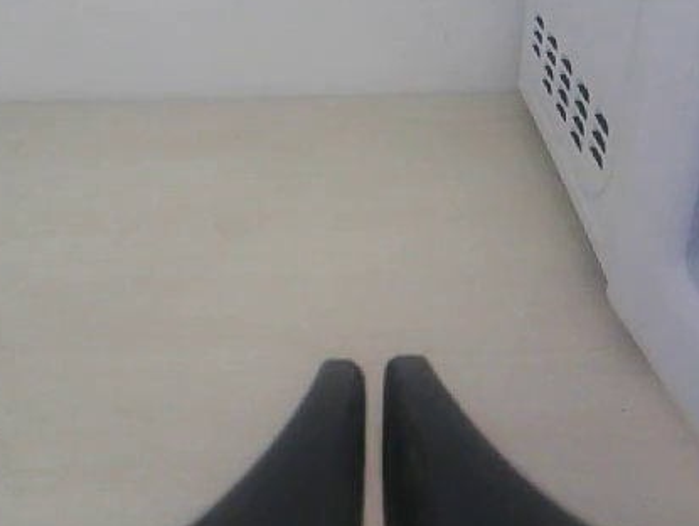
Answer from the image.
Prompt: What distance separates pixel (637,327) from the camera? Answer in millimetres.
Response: around 401mm

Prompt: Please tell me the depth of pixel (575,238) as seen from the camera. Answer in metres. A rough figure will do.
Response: around 0.50m

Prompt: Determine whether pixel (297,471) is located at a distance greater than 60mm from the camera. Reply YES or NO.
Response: YES

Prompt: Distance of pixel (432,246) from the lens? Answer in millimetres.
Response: around 495mm

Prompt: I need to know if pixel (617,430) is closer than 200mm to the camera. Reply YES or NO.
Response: NO

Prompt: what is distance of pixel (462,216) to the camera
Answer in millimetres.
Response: around 524mm

